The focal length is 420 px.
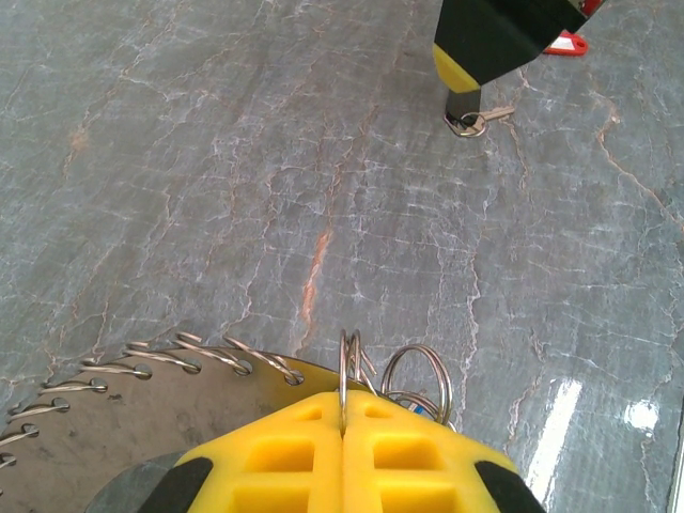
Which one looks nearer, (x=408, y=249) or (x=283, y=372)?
(x=283, y=372)

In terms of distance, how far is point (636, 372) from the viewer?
20.2cm

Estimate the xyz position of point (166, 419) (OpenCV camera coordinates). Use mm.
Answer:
(-58, 55, 141)

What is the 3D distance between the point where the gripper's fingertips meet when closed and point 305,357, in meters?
0.106

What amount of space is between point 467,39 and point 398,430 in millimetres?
211

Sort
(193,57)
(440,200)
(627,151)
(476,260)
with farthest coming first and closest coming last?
(193,57) → (627,151) → (440,200) → (476,260)

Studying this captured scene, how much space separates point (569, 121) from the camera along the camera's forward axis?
0.292 metres

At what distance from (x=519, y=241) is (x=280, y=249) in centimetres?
13.5

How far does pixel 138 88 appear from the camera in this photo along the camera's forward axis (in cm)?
28.6

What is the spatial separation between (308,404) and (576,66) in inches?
14.01

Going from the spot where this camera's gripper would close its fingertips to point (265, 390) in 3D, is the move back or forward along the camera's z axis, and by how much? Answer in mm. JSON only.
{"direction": "forward", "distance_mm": 35}

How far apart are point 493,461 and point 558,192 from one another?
23.6 centimetres

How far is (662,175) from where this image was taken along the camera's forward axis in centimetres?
27.0

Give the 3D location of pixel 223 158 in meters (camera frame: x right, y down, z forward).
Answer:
(-0.069, -0.061, 0.258)

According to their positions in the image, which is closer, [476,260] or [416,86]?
[476,260]

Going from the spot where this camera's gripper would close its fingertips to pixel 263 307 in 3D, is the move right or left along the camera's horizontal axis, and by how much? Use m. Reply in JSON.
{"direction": "left", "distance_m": 0.038}

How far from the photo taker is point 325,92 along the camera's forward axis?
0.964 feet

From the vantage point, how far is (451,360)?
0.201 m

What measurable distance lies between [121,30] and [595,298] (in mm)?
373

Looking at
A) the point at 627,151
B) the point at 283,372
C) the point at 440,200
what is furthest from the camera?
the point at 627,151

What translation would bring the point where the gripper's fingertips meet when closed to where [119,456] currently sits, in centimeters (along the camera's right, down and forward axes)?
(-7.8, 3.6, 5.4)

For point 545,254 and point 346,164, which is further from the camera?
point 346,164

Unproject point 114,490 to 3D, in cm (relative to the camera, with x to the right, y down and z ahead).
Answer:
(-8.9, 9.3, 16.6)

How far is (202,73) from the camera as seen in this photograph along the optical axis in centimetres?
29.8

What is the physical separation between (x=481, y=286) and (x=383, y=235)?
5.9 centimetres

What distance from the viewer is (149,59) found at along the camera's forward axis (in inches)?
11.89

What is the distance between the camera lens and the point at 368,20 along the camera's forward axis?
34.1 centimetres
